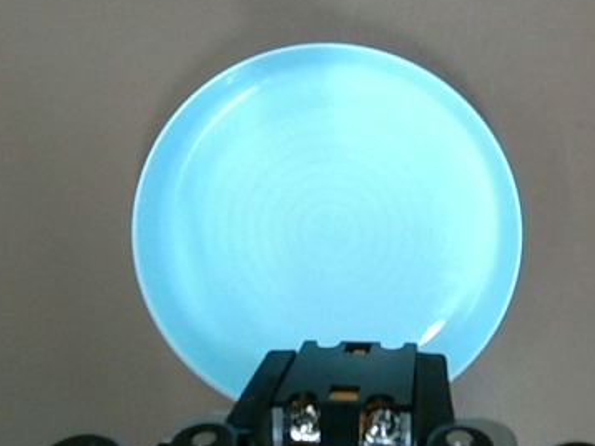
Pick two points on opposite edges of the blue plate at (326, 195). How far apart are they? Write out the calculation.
Physical size ~ 18.5 cm
Edge pixels: (134, 233), (518, 198)
Apparent size = sqrt((518 - 134)**2 + (233 - 198)**2) = 386 px
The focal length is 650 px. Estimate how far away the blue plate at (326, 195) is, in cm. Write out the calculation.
Distance from the camera = focal length * physical size / apparent size = 650 * 18.5 / 386 = 31.2 cm
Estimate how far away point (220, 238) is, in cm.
32.1
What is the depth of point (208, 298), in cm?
32.4
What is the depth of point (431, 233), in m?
0.324
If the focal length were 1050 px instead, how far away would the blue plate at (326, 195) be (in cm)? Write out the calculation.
Distance from the camera = focal length * physical size / apparent size = 1050 * 18.5 / 386 = 50.3 cm
